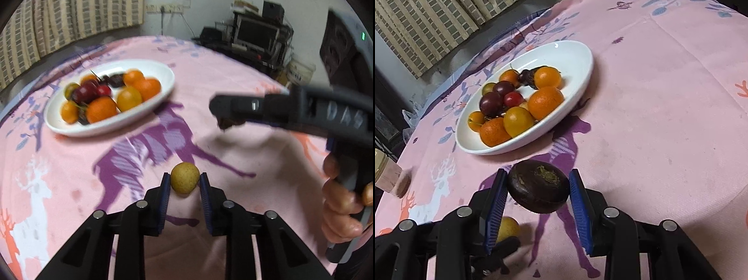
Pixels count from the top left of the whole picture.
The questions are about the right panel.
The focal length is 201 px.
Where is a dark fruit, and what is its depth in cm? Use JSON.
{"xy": [538, 190], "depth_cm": 10.7}
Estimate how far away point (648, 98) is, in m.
0.19
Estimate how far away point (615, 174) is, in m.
0.16
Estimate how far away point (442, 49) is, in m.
1.16
